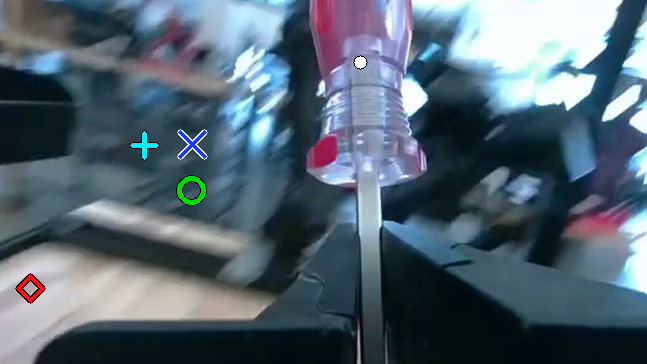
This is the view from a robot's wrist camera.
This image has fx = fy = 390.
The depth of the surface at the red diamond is 0.50 meters.
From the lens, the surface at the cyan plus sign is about 2.27 meters away.
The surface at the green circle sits 2.28 meters from the camera.
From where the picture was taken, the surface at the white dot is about 0.10 meters away.
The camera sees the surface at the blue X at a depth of 2.21 meters.
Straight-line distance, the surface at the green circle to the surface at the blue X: 0.27 meters.
